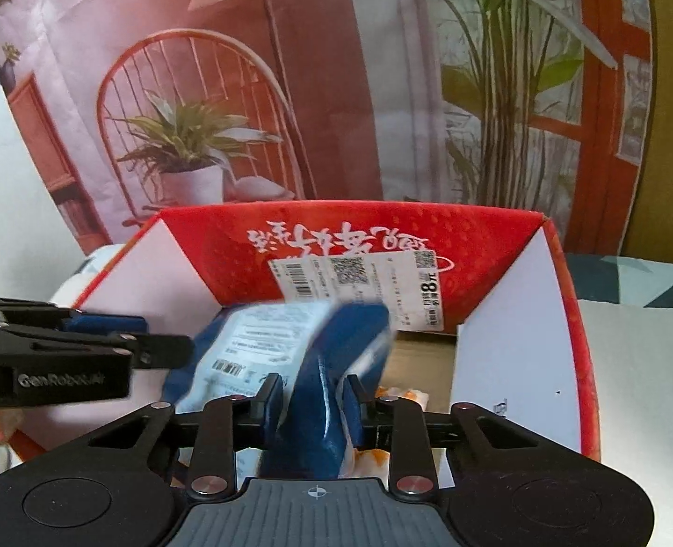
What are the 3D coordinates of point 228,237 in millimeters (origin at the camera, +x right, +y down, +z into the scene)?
(-90, -32, 285)

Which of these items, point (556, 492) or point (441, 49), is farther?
point (441, 49)

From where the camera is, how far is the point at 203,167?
577 millimetres

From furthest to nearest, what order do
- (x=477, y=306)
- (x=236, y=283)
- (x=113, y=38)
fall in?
(x=113, y=38), (x=236, y=283), (x=477, y=306)

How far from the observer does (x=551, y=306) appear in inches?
6.25

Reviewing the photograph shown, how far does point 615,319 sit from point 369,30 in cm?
43.7

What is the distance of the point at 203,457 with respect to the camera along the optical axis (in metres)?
0.060

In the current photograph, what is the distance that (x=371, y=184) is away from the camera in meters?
0.526

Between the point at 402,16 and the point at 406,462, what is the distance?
1.514 feet

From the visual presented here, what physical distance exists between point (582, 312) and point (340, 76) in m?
0.407

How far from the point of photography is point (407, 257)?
0.807 feet

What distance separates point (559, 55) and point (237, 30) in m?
0.429

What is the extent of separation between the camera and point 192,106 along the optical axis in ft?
1.626

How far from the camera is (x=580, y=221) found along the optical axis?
0.439 metres

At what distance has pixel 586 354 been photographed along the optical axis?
0.120 metres

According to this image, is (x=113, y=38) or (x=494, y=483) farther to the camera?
(x=113, y=38)

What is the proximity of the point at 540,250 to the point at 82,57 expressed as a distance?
2.515ft

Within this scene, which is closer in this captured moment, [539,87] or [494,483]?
[494,483]

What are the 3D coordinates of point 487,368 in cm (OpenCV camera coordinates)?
(9.7, 5.8, 20.4)

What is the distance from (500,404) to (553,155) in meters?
0.392

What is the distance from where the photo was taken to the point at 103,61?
44.6cm

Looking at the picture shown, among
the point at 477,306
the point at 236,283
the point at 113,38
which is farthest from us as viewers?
the point at 113,38

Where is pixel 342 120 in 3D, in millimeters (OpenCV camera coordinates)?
(11, -218, 466)
